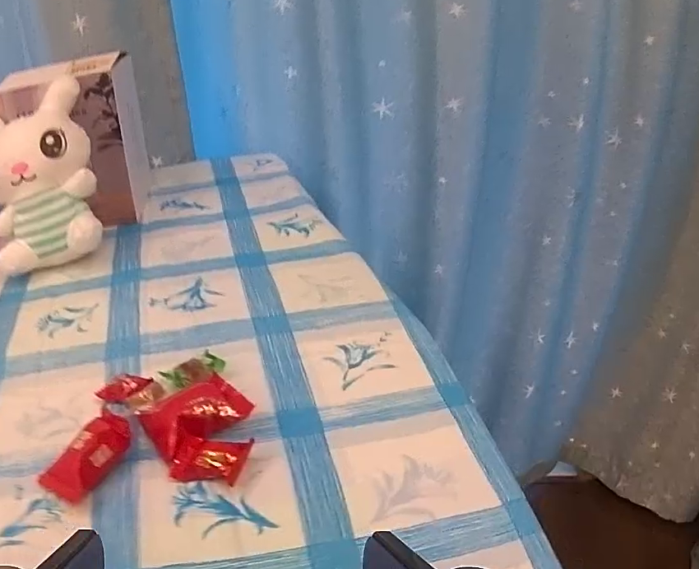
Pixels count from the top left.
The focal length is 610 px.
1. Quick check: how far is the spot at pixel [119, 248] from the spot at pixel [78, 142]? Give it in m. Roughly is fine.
0.12
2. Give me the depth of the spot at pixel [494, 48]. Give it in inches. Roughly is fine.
30
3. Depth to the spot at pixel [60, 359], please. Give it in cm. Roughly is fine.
45
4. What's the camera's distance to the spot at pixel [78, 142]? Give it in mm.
553
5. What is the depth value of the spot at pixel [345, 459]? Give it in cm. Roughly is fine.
37
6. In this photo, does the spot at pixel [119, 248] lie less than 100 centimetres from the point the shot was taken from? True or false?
true
